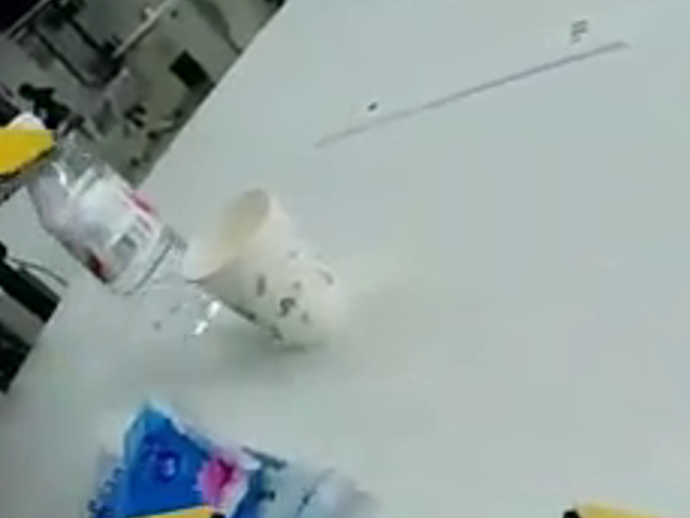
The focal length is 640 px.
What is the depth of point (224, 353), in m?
0.430
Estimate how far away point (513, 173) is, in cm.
36.4
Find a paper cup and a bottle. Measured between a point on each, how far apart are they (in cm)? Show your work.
Paper cup: pixel (257, 266), depth ≈ 33.3 cm
Bottle: pixel (88, 206), depth ≈ 34.9 cm
Offset in the image plane ≈ 11.2 cm
Depth offset = 34.9 − 33.3 = 1.6 cm
Distance = √(offset in the image plane² + depth offset²) = √(11.2² + 1.6²) = 11.3 cm
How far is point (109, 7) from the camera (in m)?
4.928
